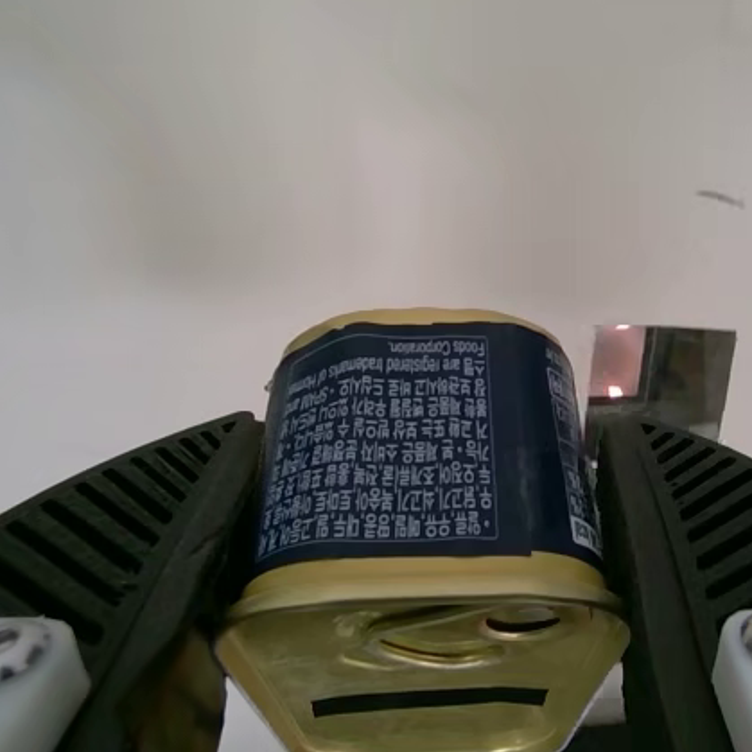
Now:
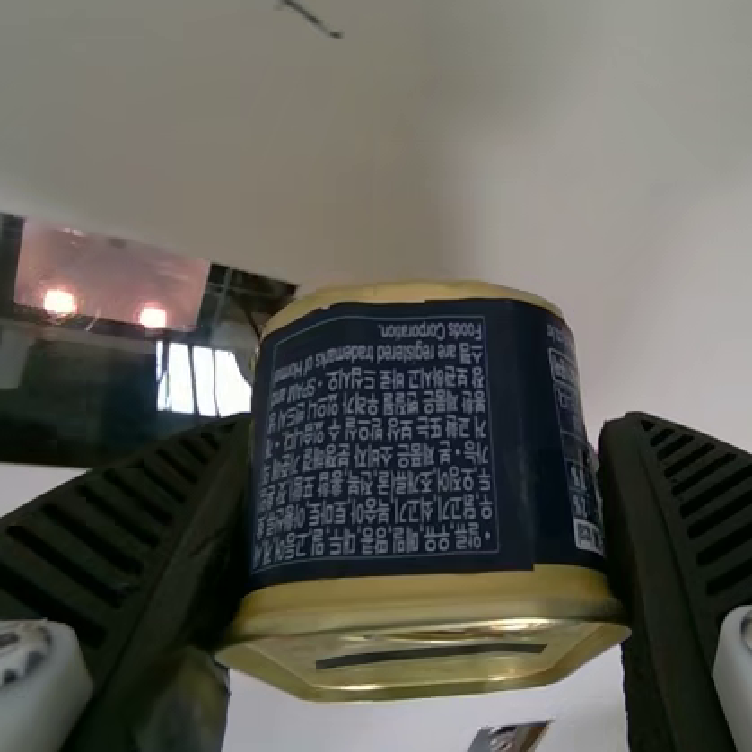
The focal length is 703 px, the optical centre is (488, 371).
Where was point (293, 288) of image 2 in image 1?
[734, 333]
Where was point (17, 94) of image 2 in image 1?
[629, 272]
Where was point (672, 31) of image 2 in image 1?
out of view
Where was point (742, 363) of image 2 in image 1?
out of view
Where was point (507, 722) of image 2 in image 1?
out of view
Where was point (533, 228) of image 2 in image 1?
out of view
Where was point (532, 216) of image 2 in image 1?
out of view
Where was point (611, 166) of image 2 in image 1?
out of view
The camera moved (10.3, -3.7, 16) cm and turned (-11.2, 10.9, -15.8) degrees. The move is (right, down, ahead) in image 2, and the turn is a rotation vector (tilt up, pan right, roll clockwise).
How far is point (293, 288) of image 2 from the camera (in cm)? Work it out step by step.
Same point in image 1: (734, 333)
Lens distortion: small
With the camera's turn undone = (734, 333) rotated by (11.2, -10.9, 15.8) degrees = (616, 248)
Parallax in x = 616 - 293 = 323 px
Pixels from centre = 616 - 488 = 128 px
Depth = (focal length * move right - pixels from centre * move ahead) / parallax = (703 * 10.3 - 128 * 16) / 323 = (7240.9 - 2048) / 323 = 5192.9 / 323 = 16.1 cm
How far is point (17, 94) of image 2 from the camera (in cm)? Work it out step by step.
Same point in image 1: (629, 272)
Lens distortion: small
With the camera's turn undone = (629, 272) rotated by (11.2, -10.9, 15.8) degrees = (539, 157)
Parallax in x = 539 - 17 = 522 px
Pixels from centre = 539 - 488 = 51 px
Depth = (focal length * move right - pixels from centre * move ahead) / parallax = (703 * 10.3 - 51 * 16) / 522 = (7240.9 - 816) / 522 = 6424.9 / 522 = 12.3 cm
